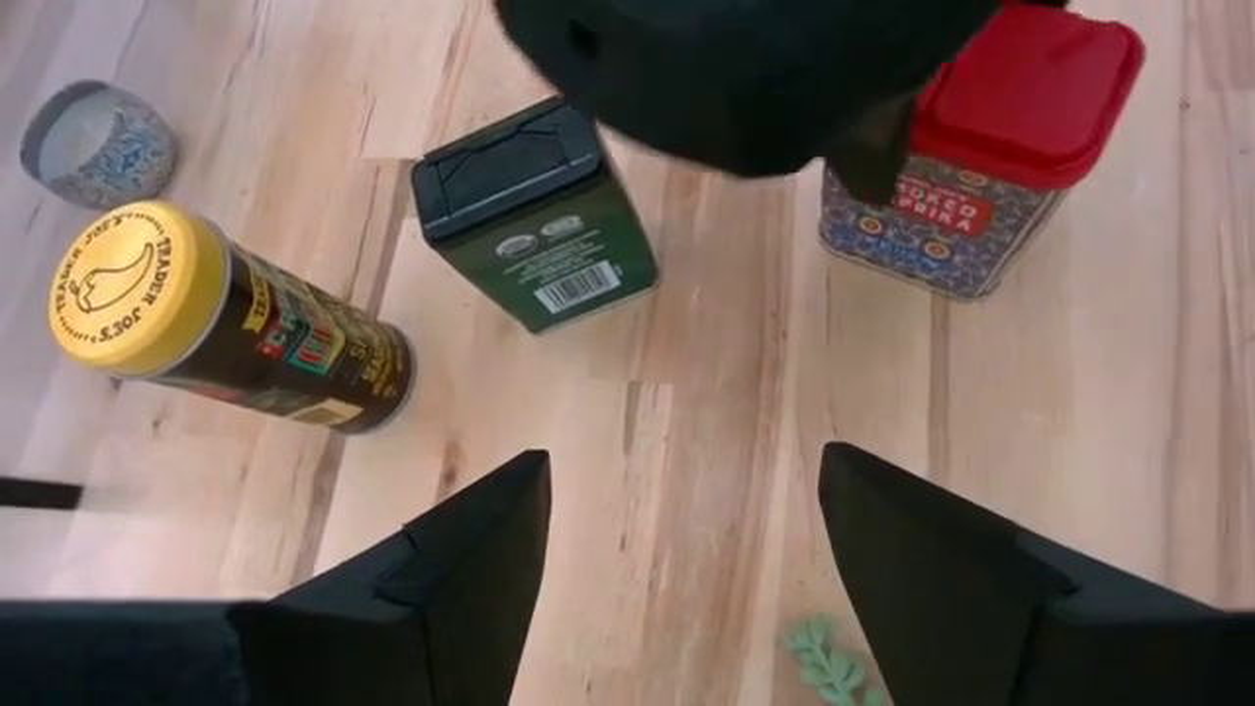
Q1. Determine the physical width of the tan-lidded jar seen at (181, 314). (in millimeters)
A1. Approximately 44 millimeters.

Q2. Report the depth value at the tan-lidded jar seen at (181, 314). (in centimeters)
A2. Approximately 16.5 centimeters.

